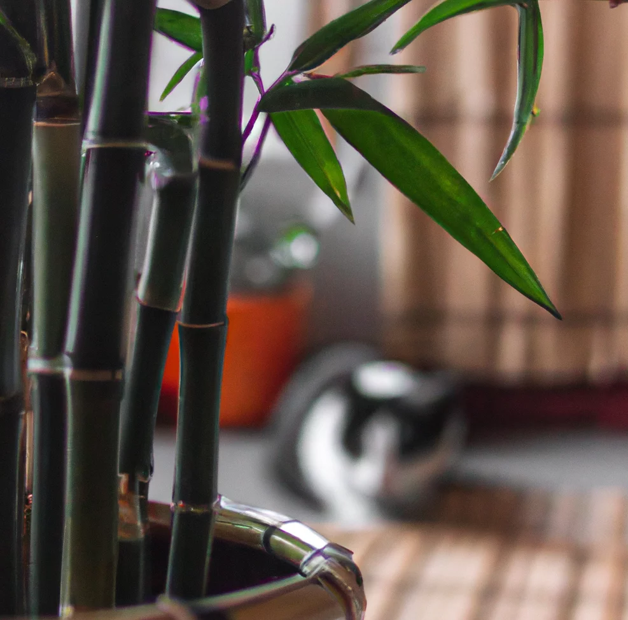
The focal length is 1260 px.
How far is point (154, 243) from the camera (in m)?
0.59
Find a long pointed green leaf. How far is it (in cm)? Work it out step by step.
Location: (415, 174)
Endpoints: (298, 83), (558, 315)
Apparent size = sqrt((558 - 298)**2 + (315 - 83)**2) = 348 px
Real size ~ 15.4 cm
Distance = focal length * real size / apparent size = 1260 * 15.4 / 348 = 55.8 cm
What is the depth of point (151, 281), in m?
0.60
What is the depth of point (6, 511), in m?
0.58
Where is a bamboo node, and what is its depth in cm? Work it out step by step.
Location: (114, 144)
Endpoints: (83, 143), (148, 144)
Apparent size = sqrt((148 - 83)**2 + (144 - 143)**2) = 65 px
Real size ~ 2.8 cm
Distance = focal length * real size / apparent size = 1260 * 2.8 / 65 = 54.3 cm
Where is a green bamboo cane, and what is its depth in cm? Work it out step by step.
Location: (154, 340)
Endpoints: (123, 604), (177, 115)
Apparent size = sqrt((177 - 123)**2 + (604 - 115)**2) = 492 px
Real size ~ 24.0 cm
Distance = focal length * real size / apparent size = 1260 * 24.0 / 492 = 61.5 cm
